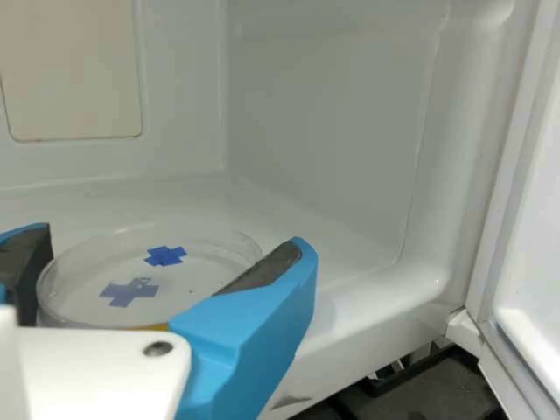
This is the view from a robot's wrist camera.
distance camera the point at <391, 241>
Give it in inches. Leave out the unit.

9.5

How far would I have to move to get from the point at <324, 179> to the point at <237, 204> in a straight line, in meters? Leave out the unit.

0.106

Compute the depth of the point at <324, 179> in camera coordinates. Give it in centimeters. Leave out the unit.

29.0

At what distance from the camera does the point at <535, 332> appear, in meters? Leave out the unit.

0.164

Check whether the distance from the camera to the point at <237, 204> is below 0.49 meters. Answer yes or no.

Yes.

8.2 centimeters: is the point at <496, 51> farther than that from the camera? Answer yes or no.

Yes.

